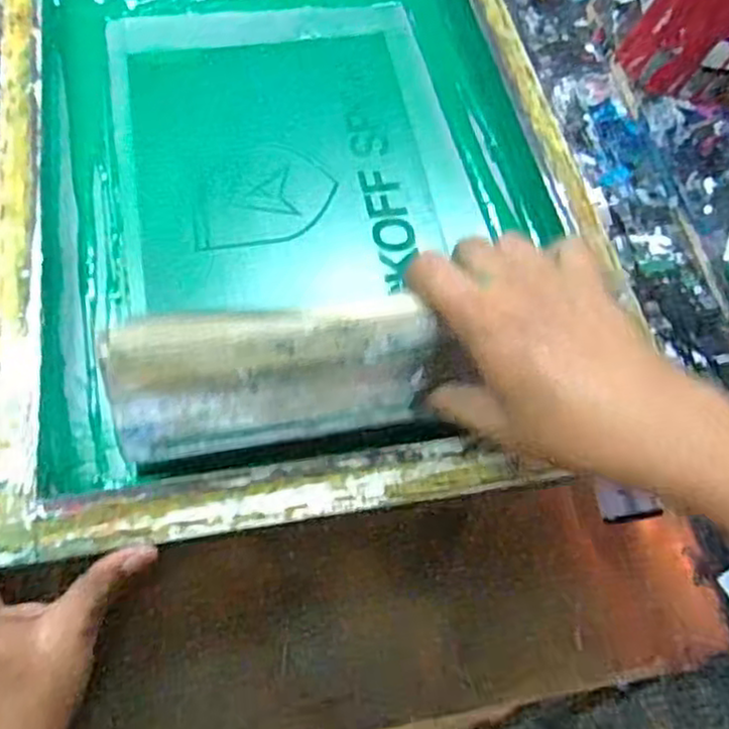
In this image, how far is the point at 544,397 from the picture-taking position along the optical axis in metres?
0.32

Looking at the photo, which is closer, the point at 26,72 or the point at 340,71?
the point at 26,72

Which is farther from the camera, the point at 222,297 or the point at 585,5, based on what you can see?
the point at 585,5

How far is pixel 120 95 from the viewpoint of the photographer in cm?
53.2

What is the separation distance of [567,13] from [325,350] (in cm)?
47.4

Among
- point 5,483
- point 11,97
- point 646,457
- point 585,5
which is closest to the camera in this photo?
point 646,457

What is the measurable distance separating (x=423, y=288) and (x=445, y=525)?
0.676 ft

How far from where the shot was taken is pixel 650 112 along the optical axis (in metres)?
0.60

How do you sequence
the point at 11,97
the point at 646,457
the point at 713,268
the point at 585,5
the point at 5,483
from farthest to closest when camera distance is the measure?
the point at 585,5 > the point at 713,268 > the point at 11,97 > the point at 5,483 > the point at 646,457

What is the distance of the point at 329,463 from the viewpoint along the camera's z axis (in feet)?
1.34

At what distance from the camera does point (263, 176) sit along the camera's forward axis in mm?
525

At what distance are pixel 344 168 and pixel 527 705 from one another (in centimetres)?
37.2

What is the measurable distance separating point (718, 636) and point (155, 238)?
17.58 inches

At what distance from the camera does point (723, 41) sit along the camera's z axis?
0.54 meters

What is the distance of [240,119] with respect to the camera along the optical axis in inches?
21.51

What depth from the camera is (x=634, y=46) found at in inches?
22.93

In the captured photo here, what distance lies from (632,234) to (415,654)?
0.35 m

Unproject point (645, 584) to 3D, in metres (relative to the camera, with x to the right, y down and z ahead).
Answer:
(0.176, 0.136, 0.499)

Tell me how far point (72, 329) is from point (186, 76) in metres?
0.25

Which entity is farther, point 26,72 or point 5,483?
point 26,72

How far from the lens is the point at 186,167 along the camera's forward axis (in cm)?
51.9

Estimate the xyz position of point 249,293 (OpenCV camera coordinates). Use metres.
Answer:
(-0.080, -0.050, 0.482)

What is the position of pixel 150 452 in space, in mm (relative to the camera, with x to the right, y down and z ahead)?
(-114, 45, 377)
